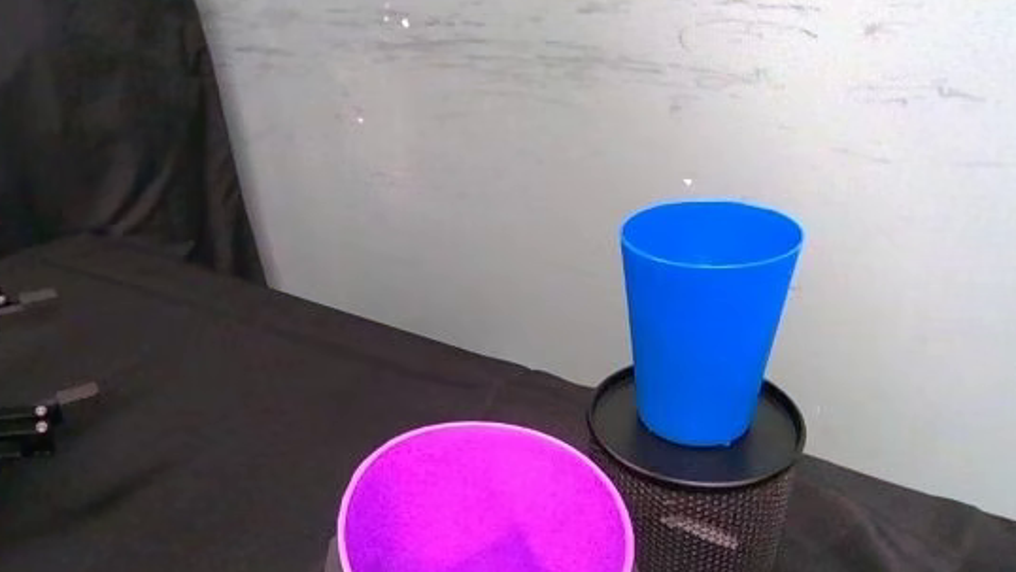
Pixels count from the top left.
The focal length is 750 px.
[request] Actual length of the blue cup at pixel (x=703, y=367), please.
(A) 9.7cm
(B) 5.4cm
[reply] A
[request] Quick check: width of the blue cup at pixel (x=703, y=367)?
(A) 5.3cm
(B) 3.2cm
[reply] A
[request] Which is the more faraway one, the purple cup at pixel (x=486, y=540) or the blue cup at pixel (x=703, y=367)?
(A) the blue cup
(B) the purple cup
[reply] A
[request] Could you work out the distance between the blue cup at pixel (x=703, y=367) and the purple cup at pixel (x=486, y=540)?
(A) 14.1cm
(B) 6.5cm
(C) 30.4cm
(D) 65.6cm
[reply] A
